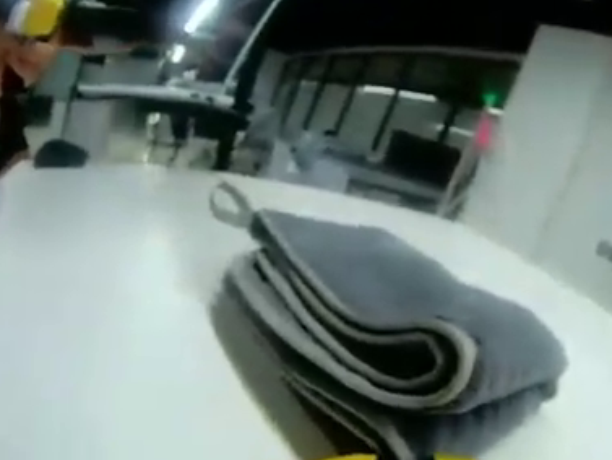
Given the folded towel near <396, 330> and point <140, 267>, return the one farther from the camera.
point <140, 267>
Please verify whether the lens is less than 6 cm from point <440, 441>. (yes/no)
No.
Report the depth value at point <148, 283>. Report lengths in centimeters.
22.0
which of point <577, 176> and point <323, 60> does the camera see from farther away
point <323, 60>
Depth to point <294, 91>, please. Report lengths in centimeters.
577.5
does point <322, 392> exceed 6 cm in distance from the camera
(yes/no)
Yes.
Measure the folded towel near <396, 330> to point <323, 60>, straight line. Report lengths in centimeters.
594.8
